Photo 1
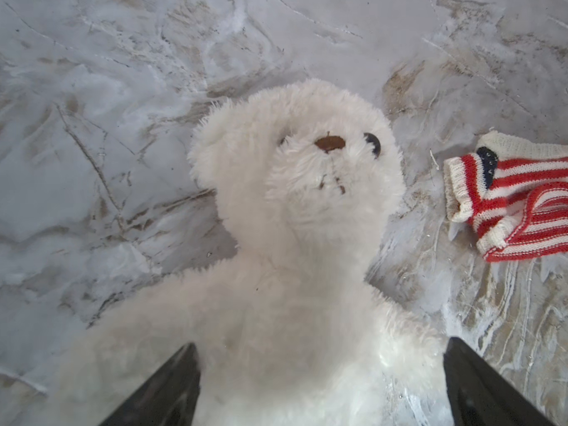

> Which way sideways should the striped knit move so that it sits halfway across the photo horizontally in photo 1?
left
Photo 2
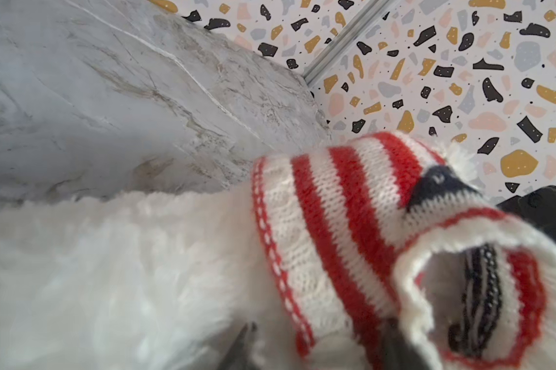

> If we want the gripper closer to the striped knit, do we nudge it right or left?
right
